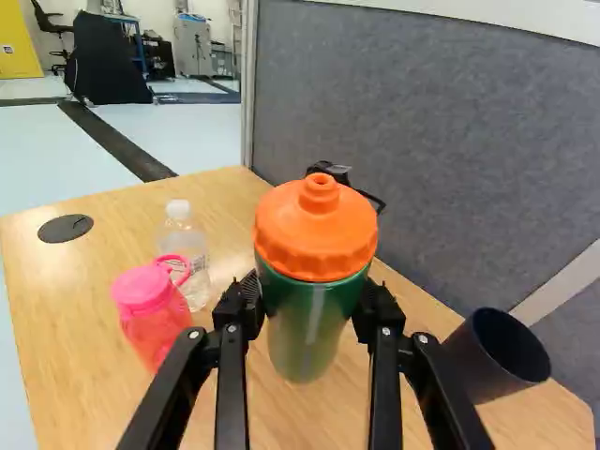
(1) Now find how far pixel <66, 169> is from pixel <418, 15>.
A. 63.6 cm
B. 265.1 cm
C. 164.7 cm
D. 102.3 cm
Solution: B
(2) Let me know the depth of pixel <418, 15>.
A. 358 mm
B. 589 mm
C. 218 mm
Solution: A
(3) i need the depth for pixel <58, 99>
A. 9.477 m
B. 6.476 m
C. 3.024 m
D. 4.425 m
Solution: C
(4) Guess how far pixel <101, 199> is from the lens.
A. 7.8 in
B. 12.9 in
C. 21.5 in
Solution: C
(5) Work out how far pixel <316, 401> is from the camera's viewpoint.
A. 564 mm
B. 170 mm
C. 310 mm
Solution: C
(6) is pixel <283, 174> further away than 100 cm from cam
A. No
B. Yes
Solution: A
